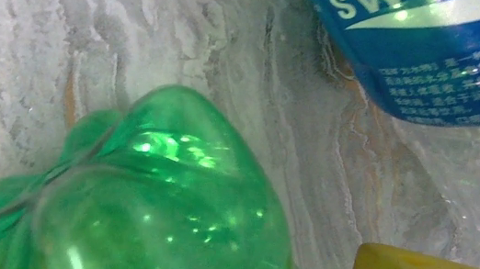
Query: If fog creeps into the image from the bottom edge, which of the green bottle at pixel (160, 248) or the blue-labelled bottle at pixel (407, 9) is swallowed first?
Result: the green bottle
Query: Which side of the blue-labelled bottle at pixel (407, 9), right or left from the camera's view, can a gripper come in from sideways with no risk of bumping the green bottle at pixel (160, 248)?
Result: right
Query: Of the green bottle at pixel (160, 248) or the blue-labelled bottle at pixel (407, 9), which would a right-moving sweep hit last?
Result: the blue-labelled bottle
